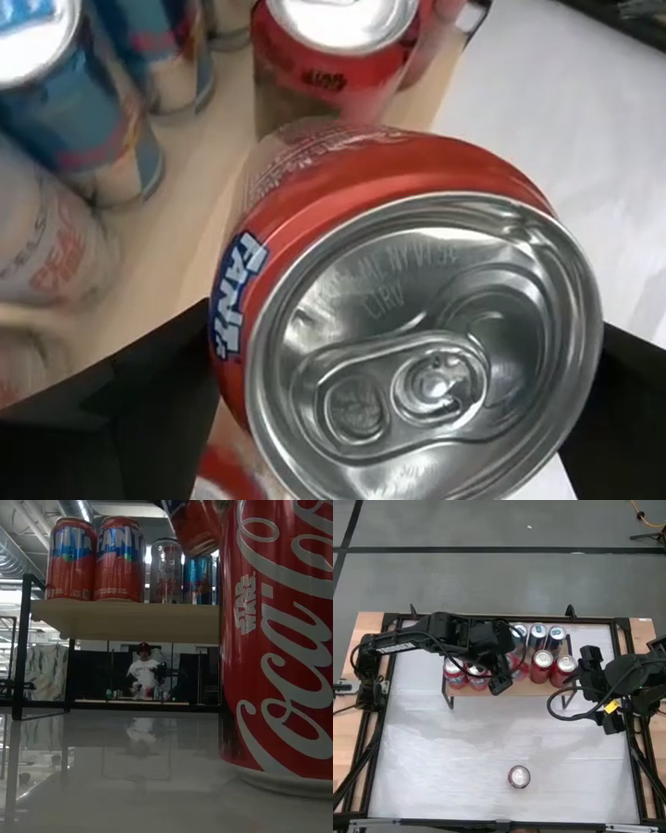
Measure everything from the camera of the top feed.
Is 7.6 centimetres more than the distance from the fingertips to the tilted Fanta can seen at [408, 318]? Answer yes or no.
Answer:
Yes.
